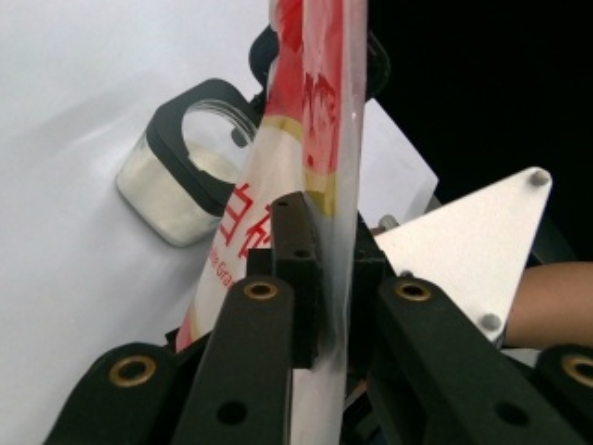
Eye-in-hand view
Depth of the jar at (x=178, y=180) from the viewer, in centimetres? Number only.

22.6

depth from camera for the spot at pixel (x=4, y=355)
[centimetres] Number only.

20.4

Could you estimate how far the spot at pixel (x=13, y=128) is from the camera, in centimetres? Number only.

24.3

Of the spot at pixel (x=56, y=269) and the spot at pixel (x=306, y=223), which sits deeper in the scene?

spot at pixel (x=56, y=269)

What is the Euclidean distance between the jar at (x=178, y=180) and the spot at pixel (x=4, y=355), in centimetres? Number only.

13.2

